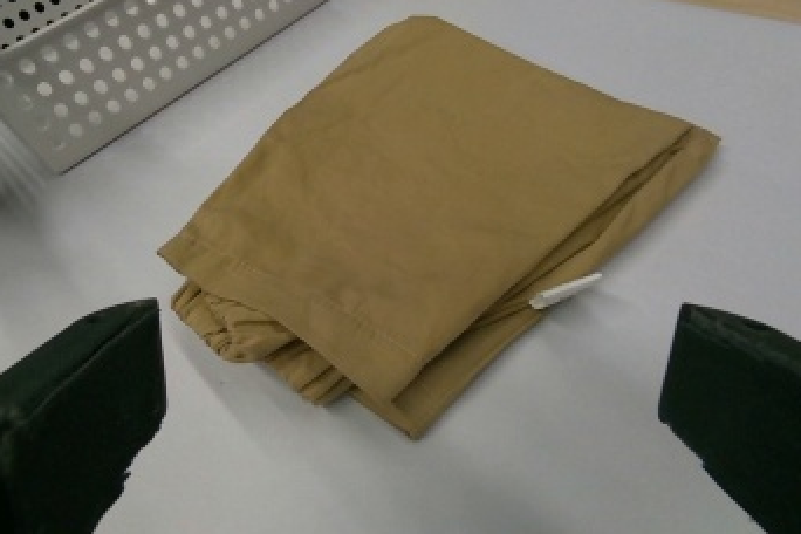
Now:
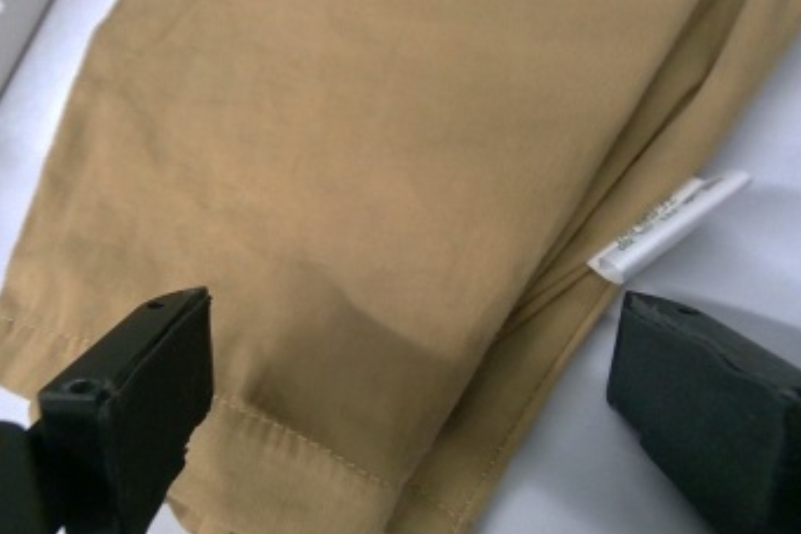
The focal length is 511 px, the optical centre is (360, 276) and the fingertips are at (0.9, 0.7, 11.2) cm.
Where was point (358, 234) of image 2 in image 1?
[422, 255]
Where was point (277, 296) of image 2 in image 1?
[369, 272]
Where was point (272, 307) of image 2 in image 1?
[367, 277]
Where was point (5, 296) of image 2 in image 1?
[192, 226]
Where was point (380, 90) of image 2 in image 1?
[446, 197]
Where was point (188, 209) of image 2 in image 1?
[319, 219]
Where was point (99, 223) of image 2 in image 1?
[261, 208]
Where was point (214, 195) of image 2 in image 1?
[337, 217]
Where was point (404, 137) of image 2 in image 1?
[455, 221]
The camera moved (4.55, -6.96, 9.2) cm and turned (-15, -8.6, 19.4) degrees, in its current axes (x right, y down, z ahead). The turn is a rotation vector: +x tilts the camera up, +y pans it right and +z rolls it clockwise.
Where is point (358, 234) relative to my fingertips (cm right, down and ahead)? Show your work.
Match in image 1: (422, 255)
Lens distortion: small
Without the rotation = (422, 255) rotated by (15, 8.6, -19.4) degrees = (471, 81)
Disparity in y = 81 - 234 = -153 px
Pixels from centre = 81 - 276 = -195 px
Depth = (focal length * move down - pixels from centre * move ahead) / disparity = (511 * (-6.96) - (-195) * 9.2) / (-153) = (-3556.56 - (-1794)) / (-153) = -1762.56 / (-153) = 11.5 cm
Right of the camera = (x - centre x) * depth / focal length = (358 - 360) * 11.5 / 511 = 0.0 cm
Down from the camera = (y - centre y) * depth / focal length = (234 - 276) * 11.5 / 511 = -0.9 cm
From the fingertips = (right, down, depth) - fingertips = (0.0, -0.9, 11.5) - (0.9, 0.7, 11.2) = (-0.9, -1.6, 0.3) cm
Between the fingers? maybe
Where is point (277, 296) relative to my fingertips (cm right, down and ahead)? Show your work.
Match in image 1: (369, 272)
Lens distortion: small
Without the rotation = (369, 272) rotated by (15, 8.6, -19.4) degrees = (422, 120)
Disparity in y = 120 - 296 = -176 px
Pixels from centre = 120 - 276 = -156 px
Depth = (focal length * move down - pixels from centre * move ahead) / disparity = (511 * (-6.96) - (-156) * 9.2) / (-176) = (-3556.56 - (-1435.2)) / (-176) = -2121.36 / (-176) = 12.1 cm
Right of the camera = (x - centre x) * depth / focal length = (277 - 360) * 12.1 / 511 = -2.0 cm
Down from the camera = (y - centre y) * depth / focal length = (296 - 276) * 12.1 / 511 = 0.5 cm
From the fingertips = (right, down, depth) - fingertips = (-2.0, 0.5, 12.1) - (0.9, 0.7, 11.2) = (-2.9, -0.2, 0.9) cm
Between the fingers? maybe
